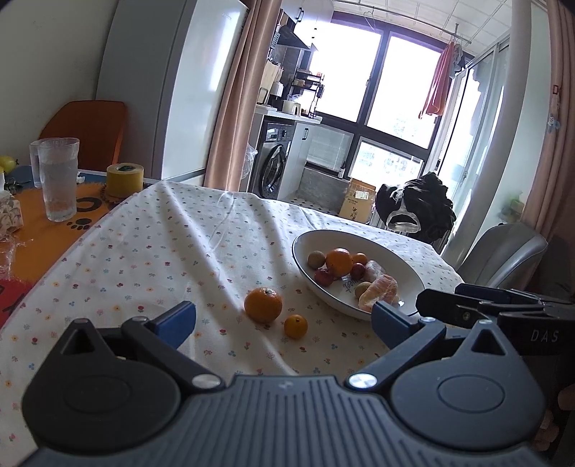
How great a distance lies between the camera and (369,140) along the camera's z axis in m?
2.649

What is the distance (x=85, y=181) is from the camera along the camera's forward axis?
0.465 metres

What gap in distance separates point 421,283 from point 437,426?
370 mm

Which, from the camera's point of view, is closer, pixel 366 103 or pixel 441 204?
pixel 441 204

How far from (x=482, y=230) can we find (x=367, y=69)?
7.156ft

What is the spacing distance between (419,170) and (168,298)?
2.916 meters

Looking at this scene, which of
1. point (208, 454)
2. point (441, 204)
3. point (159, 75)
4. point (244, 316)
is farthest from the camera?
point (441, 204)

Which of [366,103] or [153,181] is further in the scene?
[366,103]

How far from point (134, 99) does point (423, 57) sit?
2746 mm

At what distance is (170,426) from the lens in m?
0.042

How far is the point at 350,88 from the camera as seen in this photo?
2.538 metres

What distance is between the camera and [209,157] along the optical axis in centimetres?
121.5

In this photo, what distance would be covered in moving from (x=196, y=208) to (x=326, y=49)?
2.913m

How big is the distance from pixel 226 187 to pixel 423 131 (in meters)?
2.211

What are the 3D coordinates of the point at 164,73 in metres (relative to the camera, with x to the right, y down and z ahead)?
(-0.447, -0.619, 0.778)

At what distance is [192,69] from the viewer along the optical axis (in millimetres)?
834

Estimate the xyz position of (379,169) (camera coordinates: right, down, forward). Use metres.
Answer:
(1.059, -0.781, 2.774)

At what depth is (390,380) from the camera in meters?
0.061

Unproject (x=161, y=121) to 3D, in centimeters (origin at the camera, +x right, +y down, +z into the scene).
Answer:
(-46.0, -44.2, 85.6)

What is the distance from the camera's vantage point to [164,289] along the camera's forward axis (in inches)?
10.82

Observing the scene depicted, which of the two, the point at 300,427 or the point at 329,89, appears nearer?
the point at 300,427

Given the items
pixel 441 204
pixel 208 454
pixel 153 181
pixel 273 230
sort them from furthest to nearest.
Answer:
pixel 441 204 > pixel 153 181 > pixel 273 230 > pixel 208 454

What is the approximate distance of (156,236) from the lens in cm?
35.8
